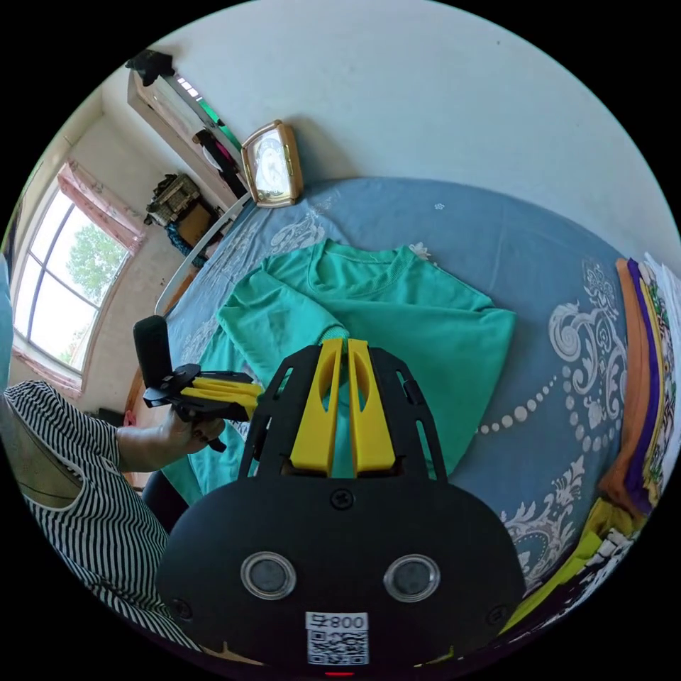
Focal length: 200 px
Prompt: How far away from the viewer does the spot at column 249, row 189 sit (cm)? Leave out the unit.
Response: 108

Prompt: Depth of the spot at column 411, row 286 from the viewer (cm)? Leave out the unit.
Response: 44

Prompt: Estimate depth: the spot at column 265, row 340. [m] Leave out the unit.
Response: 0.56

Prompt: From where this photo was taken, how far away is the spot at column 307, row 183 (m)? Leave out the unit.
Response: 0.93

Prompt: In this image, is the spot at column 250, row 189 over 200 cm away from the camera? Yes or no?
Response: no

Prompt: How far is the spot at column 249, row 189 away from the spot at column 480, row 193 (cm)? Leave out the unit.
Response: 144

